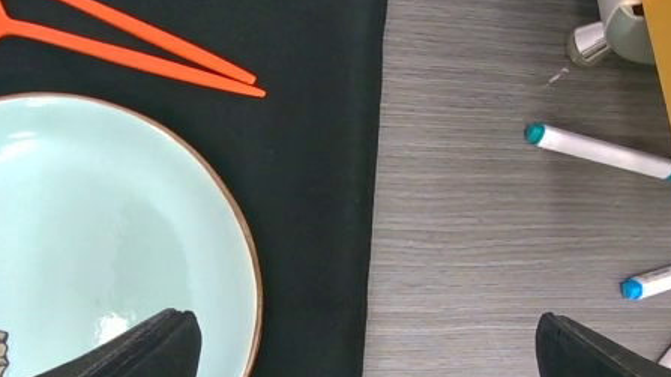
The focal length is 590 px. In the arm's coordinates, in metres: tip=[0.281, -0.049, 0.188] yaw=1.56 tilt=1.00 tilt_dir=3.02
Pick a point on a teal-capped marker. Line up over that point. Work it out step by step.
Teal-capped marker: at (539, 134)
Where the gripper would land: (318, 321)
Gap right in the picture ≈ 0.127 m
Gap up in the picture ≈ 0.106 m
Picture right, in the arm's axes = (cos(yaw), sin(yaw)) = (cos(1.56), sin(1.56)) = (0.011, 1.000)
Picture up, in the arm's axes = (-sin(yaw), cos(yaw)) = (-1.000, 0.011)
Move = gap right × picture right + gap up × picture up = 0.127 × (0.011, 1.000) + 0.106 × (-1.000, 0.011) = (-0.105, 0.128) m
New position = tip + move = (0.281, -0.049) + (-0.105, 0.128) = (0.176, 0.079) m
Distance to move = √((-0.105)² + 0.128²) = 0.166 m
Already lined up (within 0.02 m)? 0.166 ≥ 0.02, so no
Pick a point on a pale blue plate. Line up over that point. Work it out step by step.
Pale blue plate: at (59, 218)
Where the gripper would land: (318, 321)
Gap right in the picture ≈ -0.129 m
Gap up in the picture ≈ 0.051 m
Picture right, in the arm's axes = (cos(yaw), sin(yaw)) = (cos(1.56), sin(1.56)) = (0.011, 1.000)
Picture up, in the arm's axes = (-sin(yaw), cos(yaw)) = (-1.000, 0.011)
Move = gap right × picture right + gap up × picture up = -0.129 × (0.011, 1.000) + 0.051 × (-1.000, 0.011) = (-0.052, -0.128) m
New position = tip + move = (0.281, -0.049) + (-0.052, -0.128) = (0.229, -0.177) m
Distance to move = √((-0.052)² + (-0.128)²) = 0.138 m
Already lined up (within 0.02 m)? 0.138 ≥ 0.02, so no
